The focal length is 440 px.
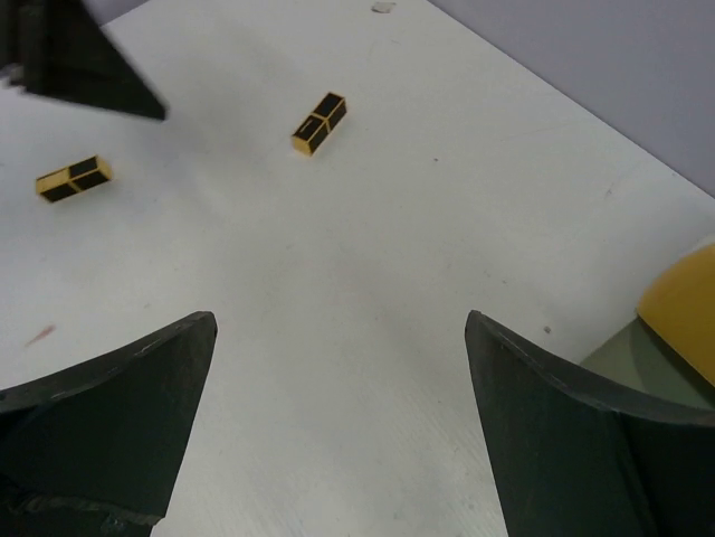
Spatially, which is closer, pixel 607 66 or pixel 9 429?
pixel 9 429

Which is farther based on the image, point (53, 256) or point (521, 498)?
point (53, 256)

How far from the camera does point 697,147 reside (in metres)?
0.403

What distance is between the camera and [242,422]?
1.222 feet

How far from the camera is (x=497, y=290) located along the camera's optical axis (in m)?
0.400

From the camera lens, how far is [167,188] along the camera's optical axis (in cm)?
49.3

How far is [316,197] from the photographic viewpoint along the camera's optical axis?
46.5cm

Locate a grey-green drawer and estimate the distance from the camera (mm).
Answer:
(642, 364), 295 mm

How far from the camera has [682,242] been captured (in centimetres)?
40.0

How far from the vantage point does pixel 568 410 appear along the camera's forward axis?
0.265ft

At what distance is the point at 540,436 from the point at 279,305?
343 millimetres

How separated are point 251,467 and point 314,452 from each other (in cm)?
5.3

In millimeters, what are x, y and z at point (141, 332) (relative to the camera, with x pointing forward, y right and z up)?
(419, -209, -55)

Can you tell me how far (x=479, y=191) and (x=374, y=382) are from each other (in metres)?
0.220

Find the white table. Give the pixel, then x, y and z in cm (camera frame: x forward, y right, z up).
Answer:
(369,246), at (43.3, 1.1, 2.8)

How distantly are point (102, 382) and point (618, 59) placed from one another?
505 mm

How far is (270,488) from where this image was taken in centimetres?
34.8

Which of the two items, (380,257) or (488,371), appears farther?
(380,257)

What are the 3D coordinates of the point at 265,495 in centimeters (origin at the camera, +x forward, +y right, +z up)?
(34.6, -7.4, -17.5)
